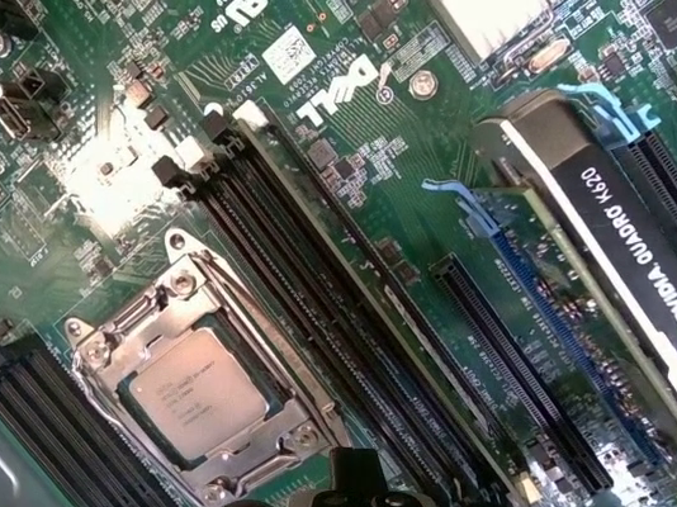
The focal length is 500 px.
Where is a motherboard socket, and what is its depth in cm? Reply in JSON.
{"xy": [184, 379], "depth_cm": 17.7}
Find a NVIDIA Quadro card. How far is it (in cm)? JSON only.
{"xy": [633, 241], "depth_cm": 8.4}
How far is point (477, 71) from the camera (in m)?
0.144
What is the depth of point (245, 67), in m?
0.155
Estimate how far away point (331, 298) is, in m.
0.165
